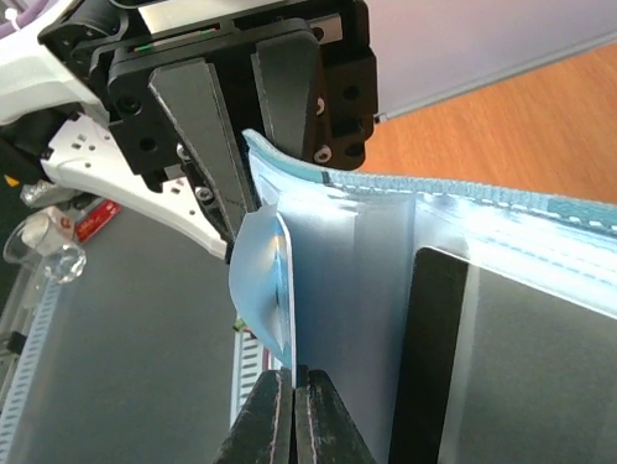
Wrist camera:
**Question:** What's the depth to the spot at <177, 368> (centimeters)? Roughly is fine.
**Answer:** Around 59 cm.

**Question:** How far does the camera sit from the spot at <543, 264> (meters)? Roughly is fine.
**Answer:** The camera is 0.08 m from the spot at <543, 264>.

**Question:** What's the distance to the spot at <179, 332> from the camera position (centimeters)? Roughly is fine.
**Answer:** The spot at <179, 332> sits about 62 cm away.

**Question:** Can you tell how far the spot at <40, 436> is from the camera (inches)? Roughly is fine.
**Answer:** I'd say 24 in.

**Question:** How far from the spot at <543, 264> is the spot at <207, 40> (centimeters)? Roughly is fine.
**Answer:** Estimated: 13 cm.

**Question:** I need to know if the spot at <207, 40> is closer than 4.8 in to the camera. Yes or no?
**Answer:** No.

